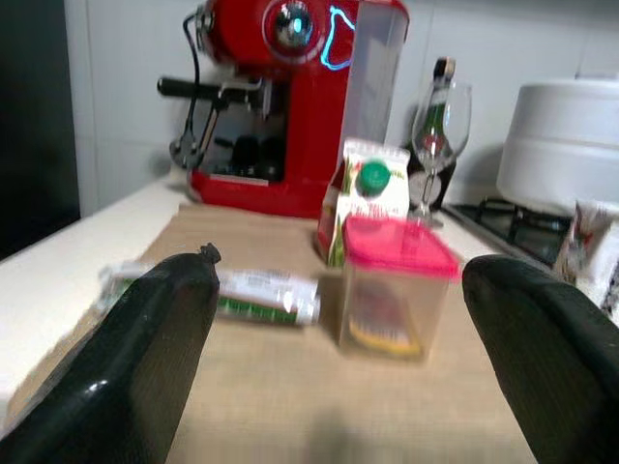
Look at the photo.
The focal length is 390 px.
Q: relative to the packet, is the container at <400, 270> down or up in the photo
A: down
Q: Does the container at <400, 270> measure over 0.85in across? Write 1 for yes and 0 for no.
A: 1
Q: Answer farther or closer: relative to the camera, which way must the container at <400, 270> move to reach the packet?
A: farther
